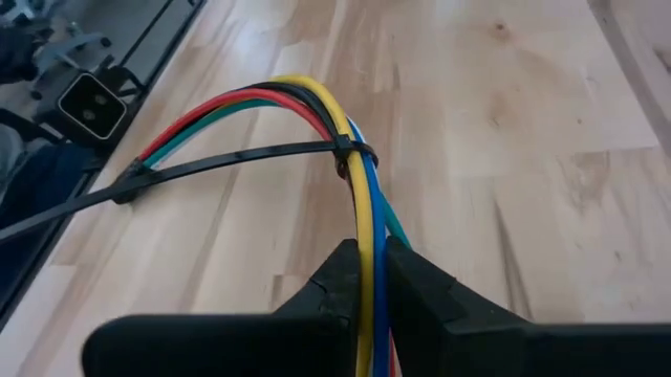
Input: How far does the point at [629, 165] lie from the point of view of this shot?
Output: about 14.8 centimetres
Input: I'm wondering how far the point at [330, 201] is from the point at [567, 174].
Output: about 11.4 centimetres
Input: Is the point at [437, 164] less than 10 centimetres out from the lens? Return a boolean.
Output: false
